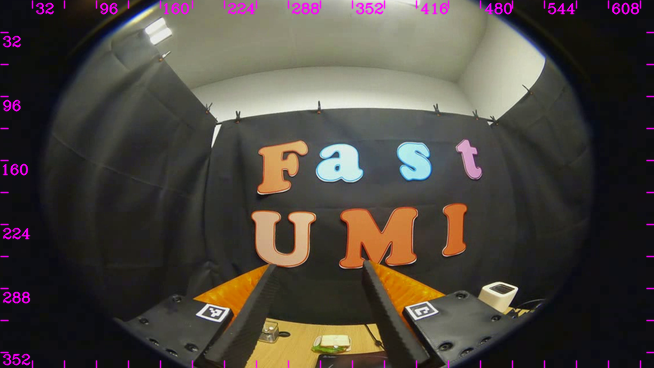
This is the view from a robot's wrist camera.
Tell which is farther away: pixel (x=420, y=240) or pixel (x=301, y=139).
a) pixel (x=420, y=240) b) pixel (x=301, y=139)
b
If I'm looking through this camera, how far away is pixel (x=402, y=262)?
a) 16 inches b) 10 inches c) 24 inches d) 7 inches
c
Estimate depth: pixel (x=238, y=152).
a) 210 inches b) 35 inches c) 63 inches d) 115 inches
b
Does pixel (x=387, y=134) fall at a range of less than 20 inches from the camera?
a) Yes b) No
b
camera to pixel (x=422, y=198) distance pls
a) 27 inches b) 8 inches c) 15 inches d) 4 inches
a
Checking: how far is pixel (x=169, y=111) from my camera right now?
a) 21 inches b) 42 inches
a
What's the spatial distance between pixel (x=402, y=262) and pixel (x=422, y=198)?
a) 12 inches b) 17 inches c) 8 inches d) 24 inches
a
